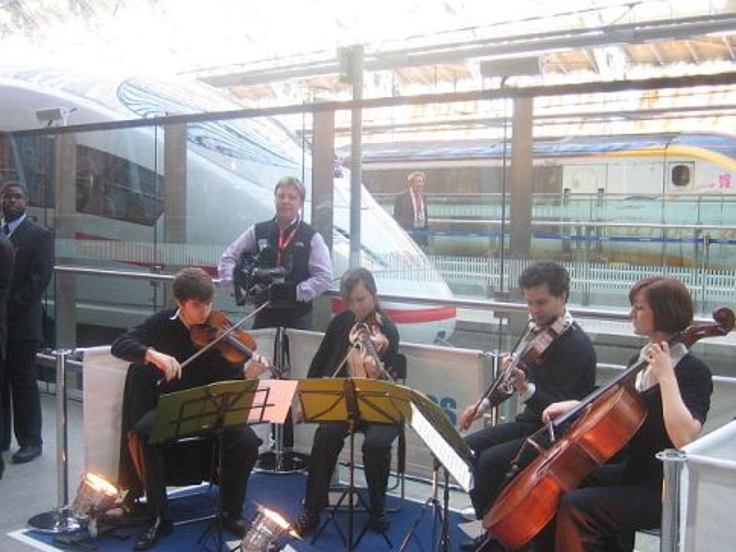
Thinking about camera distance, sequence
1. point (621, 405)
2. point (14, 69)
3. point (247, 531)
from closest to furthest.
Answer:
point (621, 405), point (247, 531), point (14, 69)

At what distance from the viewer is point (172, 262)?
6634mm

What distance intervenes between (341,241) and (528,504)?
2.95 meters

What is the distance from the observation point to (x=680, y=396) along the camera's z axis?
3.08m

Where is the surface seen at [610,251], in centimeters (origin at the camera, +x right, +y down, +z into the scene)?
(128, -13, 475)

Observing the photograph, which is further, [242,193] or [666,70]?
[666,70]

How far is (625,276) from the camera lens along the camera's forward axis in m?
4.69

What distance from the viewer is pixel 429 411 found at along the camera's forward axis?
11.1 feet

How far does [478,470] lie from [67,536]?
2.00 m

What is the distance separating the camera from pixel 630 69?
16.1 m

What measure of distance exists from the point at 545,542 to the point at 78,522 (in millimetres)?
2335

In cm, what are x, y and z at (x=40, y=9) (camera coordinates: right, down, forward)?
(-685, -557, 1906)

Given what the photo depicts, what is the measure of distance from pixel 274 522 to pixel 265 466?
1.84m

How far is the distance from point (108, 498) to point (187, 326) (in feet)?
2.89

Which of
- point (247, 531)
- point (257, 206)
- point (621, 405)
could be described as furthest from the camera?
point (257, 206)

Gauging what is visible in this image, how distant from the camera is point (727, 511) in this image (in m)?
2.45

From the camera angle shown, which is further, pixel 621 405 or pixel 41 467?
pixel 41 467

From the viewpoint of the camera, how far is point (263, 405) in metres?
4.08

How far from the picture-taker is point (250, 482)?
209 inches

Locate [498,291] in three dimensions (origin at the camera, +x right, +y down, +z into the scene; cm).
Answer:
(72, 8, 499)

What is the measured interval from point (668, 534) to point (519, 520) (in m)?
0.63

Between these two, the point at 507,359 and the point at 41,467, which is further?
the point at 41,467

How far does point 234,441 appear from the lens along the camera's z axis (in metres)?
4.31
